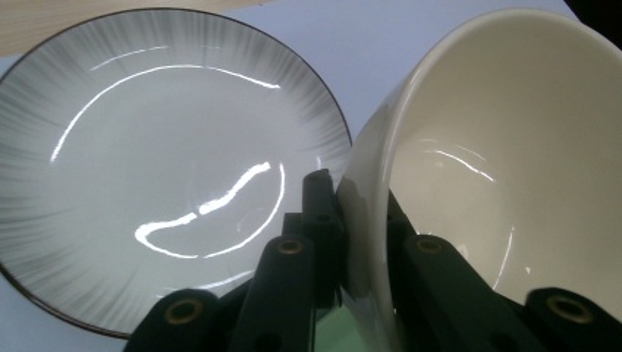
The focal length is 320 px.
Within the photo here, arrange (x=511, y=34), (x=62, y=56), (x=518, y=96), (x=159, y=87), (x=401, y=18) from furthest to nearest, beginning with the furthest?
1. (x=401, y=18)
2. (x=159, y=87)
3. (x=62, y=56)
4. (x=518, y=96)
5. (x=511, y=34)

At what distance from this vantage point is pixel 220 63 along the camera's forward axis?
8.02 inches

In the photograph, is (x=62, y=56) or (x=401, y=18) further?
(x=401, y=18)

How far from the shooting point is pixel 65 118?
0.166 metres

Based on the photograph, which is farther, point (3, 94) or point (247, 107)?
point (247, 107)

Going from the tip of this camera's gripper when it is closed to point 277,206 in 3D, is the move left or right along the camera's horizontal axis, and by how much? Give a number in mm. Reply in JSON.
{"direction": "left", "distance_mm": 29}

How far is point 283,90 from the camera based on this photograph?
21.0cm

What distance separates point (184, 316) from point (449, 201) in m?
0.118

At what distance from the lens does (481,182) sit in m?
0.137

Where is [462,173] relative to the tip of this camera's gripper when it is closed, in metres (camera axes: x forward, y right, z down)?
(0.024, 0.056, -0.009)

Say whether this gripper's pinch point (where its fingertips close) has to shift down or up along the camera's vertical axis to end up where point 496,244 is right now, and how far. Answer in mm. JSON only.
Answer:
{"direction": "down", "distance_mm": 23}

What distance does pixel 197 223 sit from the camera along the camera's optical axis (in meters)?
0.176

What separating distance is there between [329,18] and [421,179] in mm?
184

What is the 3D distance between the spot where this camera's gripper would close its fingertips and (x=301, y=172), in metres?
0.088

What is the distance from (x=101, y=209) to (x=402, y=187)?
0.150 m

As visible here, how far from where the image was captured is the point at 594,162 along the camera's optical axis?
11.1 centimetres

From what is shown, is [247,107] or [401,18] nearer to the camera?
[247,107]

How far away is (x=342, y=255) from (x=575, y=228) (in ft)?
0.333

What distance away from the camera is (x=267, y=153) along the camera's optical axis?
0.660 feet

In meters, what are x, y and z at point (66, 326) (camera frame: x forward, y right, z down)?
(0.150, -0.116, 0.071)

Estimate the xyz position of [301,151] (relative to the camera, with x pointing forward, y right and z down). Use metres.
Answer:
(0.203, -0.006, -0.016)

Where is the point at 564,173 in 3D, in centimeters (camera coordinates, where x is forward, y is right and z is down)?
(12.1, 9.7, -0.1)

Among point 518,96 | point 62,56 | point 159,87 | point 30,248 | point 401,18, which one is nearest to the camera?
point 518,96

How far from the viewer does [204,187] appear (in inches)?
7.26

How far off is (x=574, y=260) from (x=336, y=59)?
19.6cm

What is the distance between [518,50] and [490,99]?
2.3 centimetres

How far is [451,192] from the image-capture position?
0.139 m
